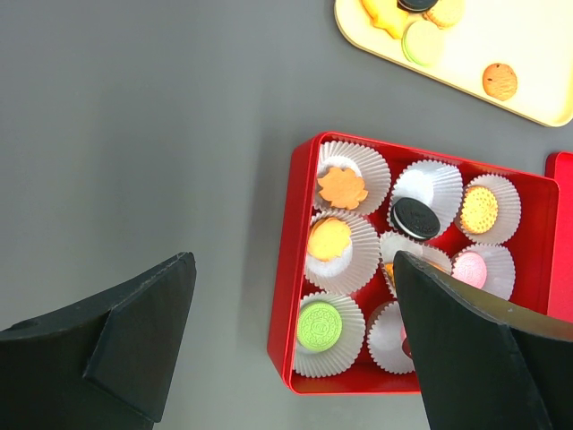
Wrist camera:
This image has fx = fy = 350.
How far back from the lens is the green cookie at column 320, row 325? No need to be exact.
It's about 31 centimetres away.

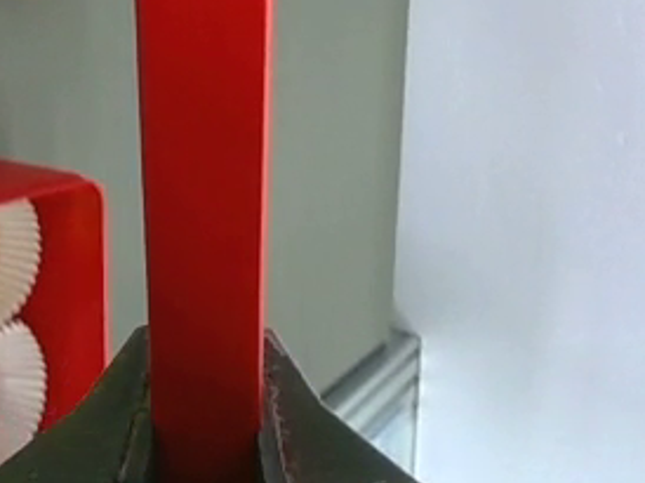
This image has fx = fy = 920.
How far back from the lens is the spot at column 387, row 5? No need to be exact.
It's about 73 centimetres away.

